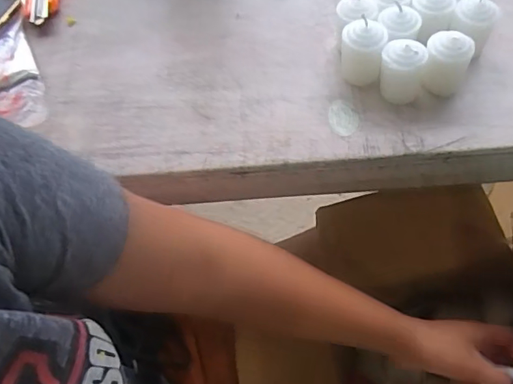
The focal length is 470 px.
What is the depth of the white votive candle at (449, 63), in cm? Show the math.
Endpoints: (449, 30), (449, 96)
True span ≈ 5.7 cm
Span in the image = 96 - 30 = 66 px
Distance = focal length * true span / span in the image = 470 * 5.7 / 66 = 40.6 cm
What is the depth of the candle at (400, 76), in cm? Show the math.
Endpoints: (403, 39), (403, 104)
True span ≈ 5.6 cm
Span in the image = 104 - 39 = 65 px
Distance = focal length * true span / span in the image = 470 * 5.6 / 65 = 40.5 cm
